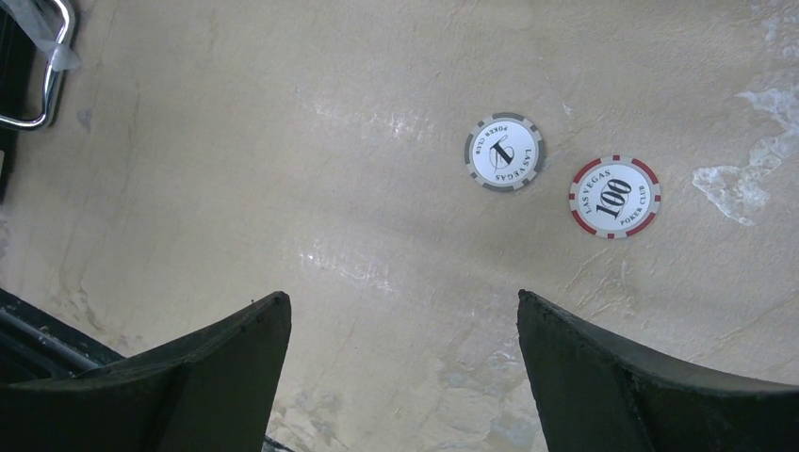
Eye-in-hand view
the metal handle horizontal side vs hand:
left
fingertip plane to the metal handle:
21 centimeters
